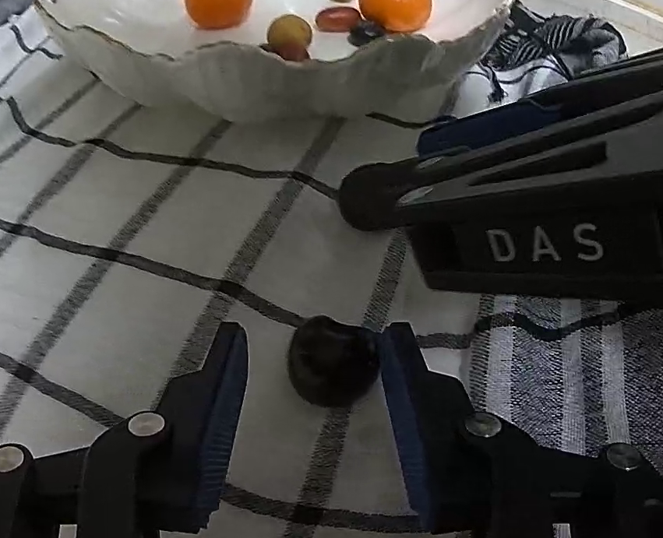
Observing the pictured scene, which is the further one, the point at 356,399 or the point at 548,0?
the point at 548,0

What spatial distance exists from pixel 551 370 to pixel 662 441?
0.160ft

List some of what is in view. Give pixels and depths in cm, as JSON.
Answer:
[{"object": "white scalloped bowl", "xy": [241, 74], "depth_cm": 15.9}, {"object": "dark round fruit", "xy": [332, 360], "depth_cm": 13.9}]

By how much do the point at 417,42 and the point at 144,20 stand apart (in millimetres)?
210

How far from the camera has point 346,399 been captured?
0.144 m

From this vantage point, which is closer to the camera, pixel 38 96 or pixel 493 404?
pixel 493 404

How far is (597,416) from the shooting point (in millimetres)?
130

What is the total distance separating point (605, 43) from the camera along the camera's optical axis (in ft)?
0.800

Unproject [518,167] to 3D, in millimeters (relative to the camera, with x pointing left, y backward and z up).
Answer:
(-31, -74, 16)

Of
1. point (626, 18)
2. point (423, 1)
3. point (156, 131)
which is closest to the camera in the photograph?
point (156, 131)

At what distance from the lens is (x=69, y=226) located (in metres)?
0.185

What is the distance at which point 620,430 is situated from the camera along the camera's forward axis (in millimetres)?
122

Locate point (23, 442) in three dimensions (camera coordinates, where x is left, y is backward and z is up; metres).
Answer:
(0.102, -0.130, -0.062)

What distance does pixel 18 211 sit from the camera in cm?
18.7

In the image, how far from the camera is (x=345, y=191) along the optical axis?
15.3 centimetres

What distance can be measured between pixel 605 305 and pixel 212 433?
137 millimetres

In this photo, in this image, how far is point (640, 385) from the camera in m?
0.122

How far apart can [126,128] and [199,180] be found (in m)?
0.059
